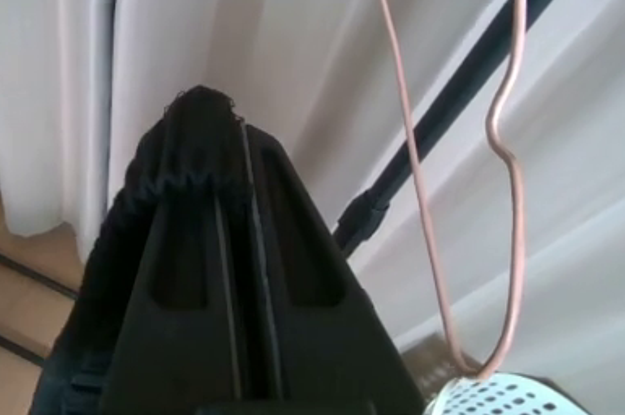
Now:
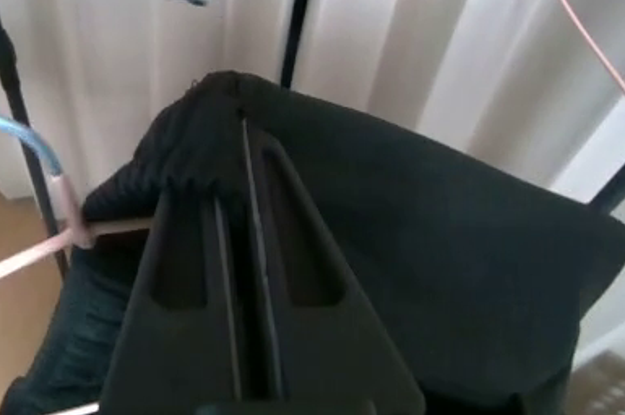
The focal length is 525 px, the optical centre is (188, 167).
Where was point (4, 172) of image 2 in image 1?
out of view
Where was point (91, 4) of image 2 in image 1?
out of view
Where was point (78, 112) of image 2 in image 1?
out of view
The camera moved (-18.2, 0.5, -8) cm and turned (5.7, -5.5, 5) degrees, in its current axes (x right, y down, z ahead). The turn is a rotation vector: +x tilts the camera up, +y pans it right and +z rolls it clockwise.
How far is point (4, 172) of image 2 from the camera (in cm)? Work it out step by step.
Same point in image 1: out of view, so can't triangulate
Depth ≈ 130.0 cm
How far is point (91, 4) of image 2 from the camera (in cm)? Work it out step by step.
Same point in image 1: out of view, so can't triangulate
Depth ≈ 77.7 cm
